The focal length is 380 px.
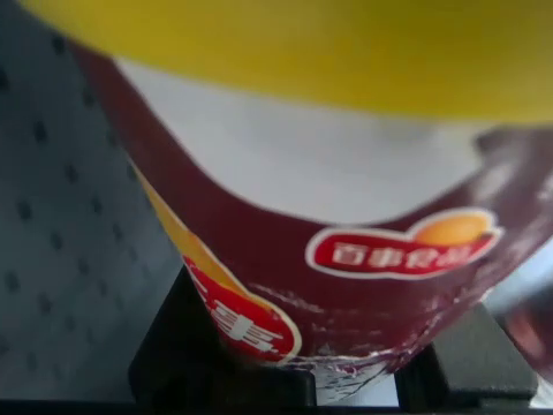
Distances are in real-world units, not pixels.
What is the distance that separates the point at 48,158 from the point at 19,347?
0.100m

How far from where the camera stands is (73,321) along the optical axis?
21.0 centimetres

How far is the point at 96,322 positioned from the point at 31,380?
0.138 feet

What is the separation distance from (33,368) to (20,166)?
118 millimetres

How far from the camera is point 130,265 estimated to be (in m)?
0.233

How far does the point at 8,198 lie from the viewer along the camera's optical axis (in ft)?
0.491

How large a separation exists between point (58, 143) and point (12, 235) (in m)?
0.043

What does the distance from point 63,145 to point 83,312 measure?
0.104 meters

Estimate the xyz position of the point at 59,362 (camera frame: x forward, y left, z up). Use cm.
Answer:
(21.2, 12.4, -8.8)

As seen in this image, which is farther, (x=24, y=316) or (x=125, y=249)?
(x=125, y=249)

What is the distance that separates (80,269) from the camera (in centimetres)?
19.8

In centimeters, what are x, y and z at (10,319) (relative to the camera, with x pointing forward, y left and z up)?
(17.4, 12.4, -5.3)

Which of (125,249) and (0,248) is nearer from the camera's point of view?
(0,248)

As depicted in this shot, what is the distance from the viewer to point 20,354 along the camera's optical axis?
0.614 feet

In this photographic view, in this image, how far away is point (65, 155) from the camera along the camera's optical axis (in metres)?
0.163

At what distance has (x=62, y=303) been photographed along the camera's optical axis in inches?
7.79

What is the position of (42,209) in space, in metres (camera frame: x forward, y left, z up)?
(0.164, 0.103, -0.001)

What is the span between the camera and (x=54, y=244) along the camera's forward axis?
17.8cm

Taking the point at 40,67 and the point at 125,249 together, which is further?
the point at 125,249

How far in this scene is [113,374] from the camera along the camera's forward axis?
0.233 m

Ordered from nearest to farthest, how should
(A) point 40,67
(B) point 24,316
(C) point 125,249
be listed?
(A) point 40,67, (B) point 24,316, (C) point 125,249

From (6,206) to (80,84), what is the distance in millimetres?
58

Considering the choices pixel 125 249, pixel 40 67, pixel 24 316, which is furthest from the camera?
pixel 125 249
